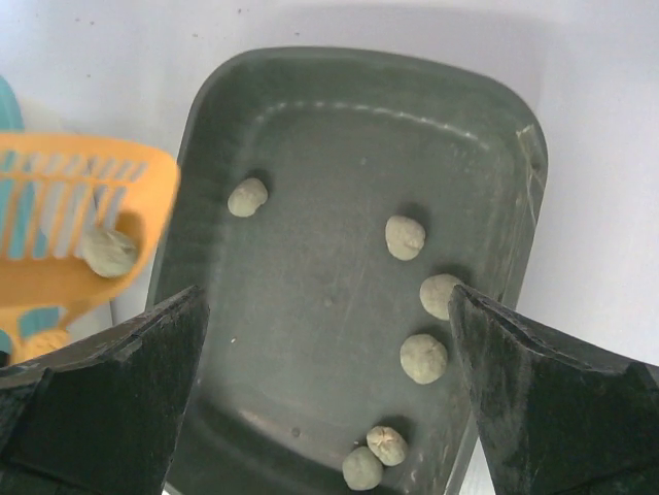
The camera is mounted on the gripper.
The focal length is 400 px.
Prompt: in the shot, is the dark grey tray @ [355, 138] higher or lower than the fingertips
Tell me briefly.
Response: The dark grey tray @ [355, 138] is higher in the shot.

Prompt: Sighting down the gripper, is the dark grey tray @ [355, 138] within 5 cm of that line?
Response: no

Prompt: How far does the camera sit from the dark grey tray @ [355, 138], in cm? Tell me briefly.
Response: Looking through the camera, the dark grey tray @ [355, 138] is about 32.3 cm away.

